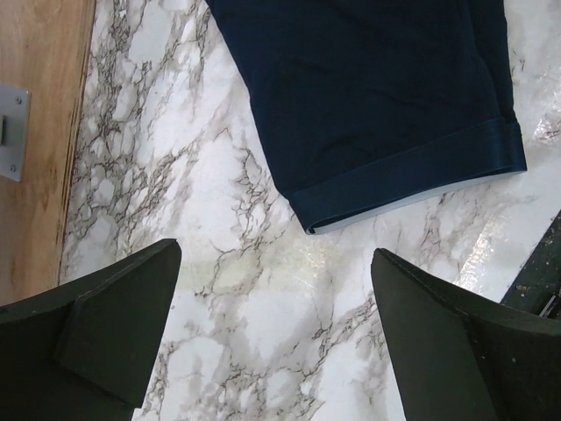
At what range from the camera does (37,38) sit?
1.149ft

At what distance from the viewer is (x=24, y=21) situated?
1.160 feet

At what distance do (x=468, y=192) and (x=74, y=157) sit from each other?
380 millimetres

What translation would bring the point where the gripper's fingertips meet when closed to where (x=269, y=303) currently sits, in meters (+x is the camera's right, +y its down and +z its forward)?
(-0.005, 0.060, 0.155)

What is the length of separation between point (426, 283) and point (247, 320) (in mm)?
241

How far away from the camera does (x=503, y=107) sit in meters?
0.217

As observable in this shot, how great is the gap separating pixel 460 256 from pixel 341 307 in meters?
0.099

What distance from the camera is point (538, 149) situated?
8.76 inches

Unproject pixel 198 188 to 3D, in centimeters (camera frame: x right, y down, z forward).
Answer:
(-7.8, -2.4, 31.7)

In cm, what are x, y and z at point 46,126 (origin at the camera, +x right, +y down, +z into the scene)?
(-25.0, -9.3, 36.0)

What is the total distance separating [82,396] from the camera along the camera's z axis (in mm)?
83

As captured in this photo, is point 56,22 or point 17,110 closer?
point 56,22

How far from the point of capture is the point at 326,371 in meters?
0.292

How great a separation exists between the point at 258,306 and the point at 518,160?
0.227 meters

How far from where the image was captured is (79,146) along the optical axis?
36.4 centimetres

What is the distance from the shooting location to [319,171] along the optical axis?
0.850 ft

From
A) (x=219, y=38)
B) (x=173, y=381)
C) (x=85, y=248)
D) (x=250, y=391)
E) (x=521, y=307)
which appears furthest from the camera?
(x=85, y=248)

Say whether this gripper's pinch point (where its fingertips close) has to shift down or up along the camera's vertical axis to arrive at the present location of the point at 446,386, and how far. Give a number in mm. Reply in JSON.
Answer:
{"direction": "down", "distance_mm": 20}

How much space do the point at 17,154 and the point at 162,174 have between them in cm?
18.8

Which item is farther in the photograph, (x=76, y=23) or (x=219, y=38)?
(x=76, y=23)

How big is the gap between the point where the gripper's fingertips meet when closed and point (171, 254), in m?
0.041

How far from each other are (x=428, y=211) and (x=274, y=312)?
0.153 meters

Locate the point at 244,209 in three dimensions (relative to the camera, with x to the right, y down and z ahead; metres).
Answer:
(-0.034, -0.005, 0.302)

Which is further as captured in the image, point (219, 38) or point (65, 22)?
point (65, 22)

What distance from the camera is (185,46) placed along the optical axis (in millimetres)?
306

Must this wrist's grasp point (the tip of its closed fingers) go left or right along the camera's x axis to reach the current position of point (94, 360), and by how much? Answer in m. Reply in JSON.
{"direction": "left", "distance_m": 0.042}

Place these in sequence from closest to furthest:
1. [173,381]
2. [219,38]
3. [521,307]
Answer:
1. [521,307]
2. [219,38]
3. [173,381]
